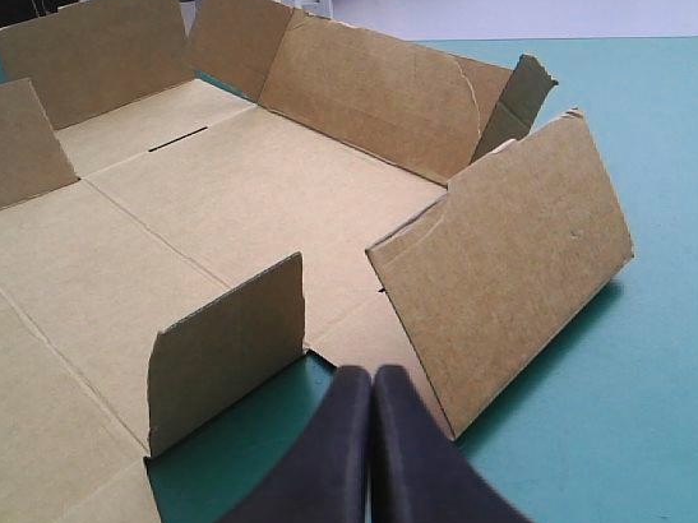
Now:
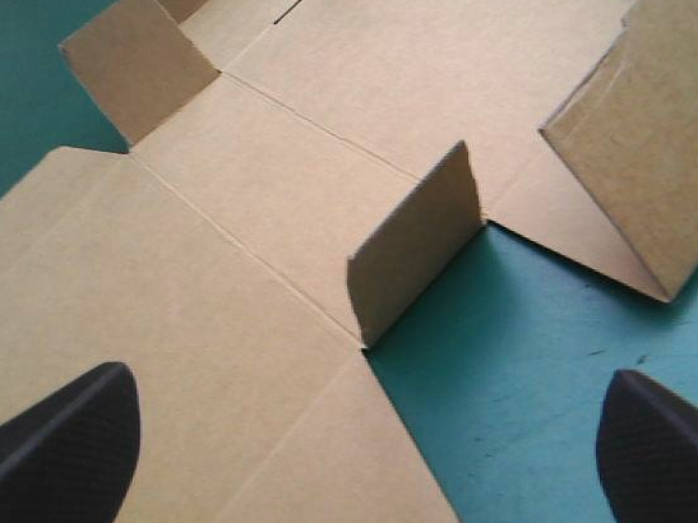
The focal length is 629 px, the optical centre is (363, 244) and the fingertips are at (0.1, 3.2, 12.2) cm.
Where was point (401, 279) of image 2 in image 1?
[208, 381]
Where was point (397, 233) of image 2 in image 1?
[216, 322]
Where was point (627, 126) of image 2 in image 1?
[438, 269]
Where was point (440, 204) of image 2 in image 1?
[266, 310]
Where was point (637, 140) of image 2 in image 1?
[445, 283]
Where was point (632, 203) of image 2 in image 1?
[433, 336]
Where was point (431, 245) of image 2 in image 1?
[248, 354]
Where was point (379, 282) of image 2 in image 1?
[185, 374]
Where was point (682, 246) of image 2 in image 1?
[470, 389]
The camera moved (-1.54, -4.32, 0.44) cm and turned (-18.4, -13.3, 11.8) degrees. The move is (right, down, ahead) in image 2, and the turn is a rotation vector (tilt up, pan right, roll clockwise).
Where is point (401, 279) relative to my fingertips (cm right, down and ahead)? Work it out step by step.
Match in image 1: (208, 381)
Lens distortion: small
With the camera's turn undone = (208, 381) rotated by (18.4, 13.3, -11.8) degrees = (368, 189)
Parallax in y = 189 - 279 = -90 px
Pixels from centre = 189 - 244 = -55 px
Depth = (focal length * move down - pixels from centre * move ahead) / parallax = (629 * (-4.32) - (-55) * 0.44) / (-90) = (-2717.28 - (-24.2)) / (-90) = -2693.08 / (-90) = 29.9 cm
Right of the camera = (x - centre x) * depth / focal length = (401 - 363) * 29.9 / 629 = 1.8 cm
Down from the camera = (y - centre y) * depth / focal length = (279 - 244) * 29.9 / 629 = 1.7 cm
From the fingertips = (right, down, depth) - fingertips = (1.8, 1.7, 29.9) - (0.1, 3.2, 12.2) = (1.7, -1.5, 17.7) cm
Between the fingers? no
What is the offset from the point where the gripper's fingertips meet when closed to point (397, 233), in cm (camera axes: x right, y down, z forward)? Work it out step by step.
Match in image 1: (216, 322)
Lens distortion: small
With the camera's turn undone = (216, 322) rotated by (18.4, 13.3, -11.8) degrees = (362, 132)
Parallax in y = 132 - 233 = -101 px
Pixels from centre = 132 - 244 = -112 px
Depth = (focal length * move down - pixels from centre * move ahead) / parallax = (629 * (-4.32) - (-112) * 0.44) / (-101) = (-2717.28 - (-49.28)) / (-101) = -2668 / (-101) = 26.4 cm
Right of the camera = (x - centre x) * depth / focal length = (397 - 363) * 26.4 / 629 = 1.4 cm
Down from the camera = (y - centre y) * depth / focal length = (233 - 244) * 26.4 / 629 = -0.5 cm
From the fingertips = (right, down, depth) - fingertips = (1.4, -0.5, 26.4) - (0.1, 3.2, 12.2) = (1.3, -3.7, 14.2) cm
Between the fingers? no
